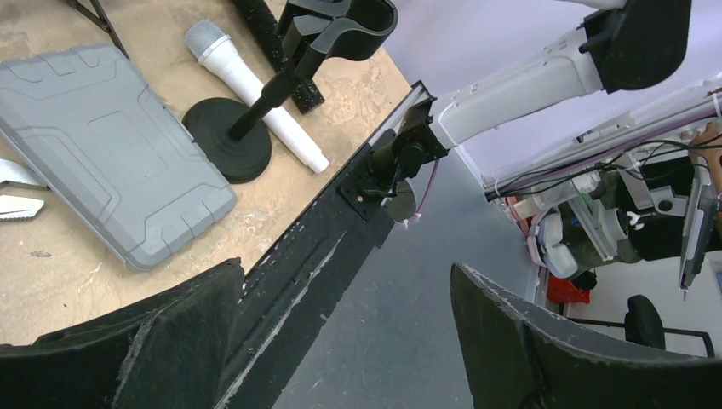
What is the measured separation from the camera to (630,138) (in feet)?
2.149

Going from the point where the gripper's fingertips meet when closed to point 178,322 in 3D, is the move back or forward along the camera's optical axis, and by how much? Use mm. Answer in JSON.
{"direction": "back", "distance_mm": 54}

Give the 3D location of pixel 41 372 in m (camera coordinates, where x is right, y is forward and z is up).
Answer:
(-0.049, 0.054, -0.025)

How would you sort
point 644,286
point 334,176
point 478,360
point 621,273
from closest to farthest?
point 478,360, point 334,176, point 644,286, point 621,273

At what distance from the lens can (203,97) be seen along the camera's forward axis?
1.451 ft

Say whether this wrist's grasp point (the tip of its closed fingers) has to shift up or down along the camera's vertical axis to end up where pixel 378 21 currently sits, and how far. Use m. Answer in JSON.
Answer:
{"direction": "up", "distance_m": 0.181}

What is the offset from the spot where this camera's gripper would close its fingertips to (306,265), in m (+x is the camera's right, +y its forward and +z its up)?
(-0.069, 0.316, -0.049)

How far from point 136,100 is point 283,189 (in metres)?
0.194

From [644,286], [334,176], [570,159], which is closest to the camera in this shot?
[334,176]

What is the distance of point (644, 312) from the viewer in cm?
192.9

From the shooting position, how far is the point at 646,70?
13.53 inches

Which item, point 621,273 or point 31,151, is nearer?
point 31,151

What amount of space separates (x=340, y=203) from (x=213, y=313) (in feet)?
1.388

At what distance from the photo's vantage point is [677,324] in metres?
2.161

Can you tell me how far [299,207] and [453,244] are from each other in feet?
1.098

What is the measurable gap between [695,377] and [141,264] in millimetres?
354

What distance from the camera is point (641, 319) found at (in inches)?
75.09

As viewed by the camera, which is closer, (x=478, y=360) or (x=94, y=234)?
(x=478, y=360)

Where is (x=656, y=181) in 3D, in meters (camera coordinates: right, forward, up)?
(0.593, 0.741, 0.055)

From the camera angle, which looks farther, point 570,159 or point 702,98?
point 570,159

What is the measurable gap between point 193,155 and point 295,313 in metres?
0.210

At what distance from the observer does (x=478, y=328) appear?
11.1cm

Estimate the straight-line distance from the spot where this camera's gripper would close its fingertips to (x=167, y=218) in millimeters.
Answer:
248

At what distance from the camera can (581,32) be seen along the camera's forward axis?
372 millimetres

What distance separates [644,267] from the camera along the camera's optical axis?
2565mm

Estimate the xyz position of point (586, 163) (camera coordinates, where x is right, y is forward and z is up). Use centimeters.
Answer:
(43.0, 71.1, 8.7)

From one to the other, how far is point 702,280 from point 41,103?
315.0 cm
